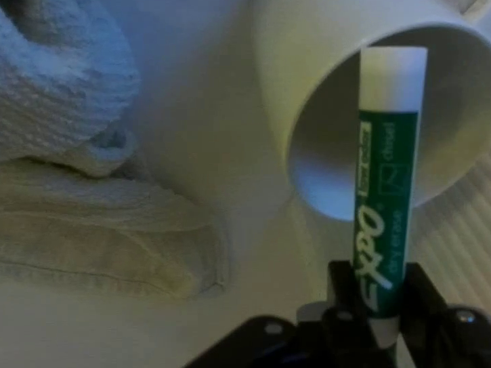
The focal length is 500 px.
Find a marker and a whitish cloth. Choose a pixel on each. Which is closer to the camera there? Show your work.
Marker: pixel (397, 71), depth ~ 12.8 cm
Whitish cloth: pixel (0, 191), depth ~ 23.8 cm
Compare the depths: 12.8 < 23.8
Answer: marker
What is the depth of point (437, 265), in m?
0.226
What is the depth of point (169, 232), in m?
0.327
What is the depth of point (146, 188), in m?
0.285
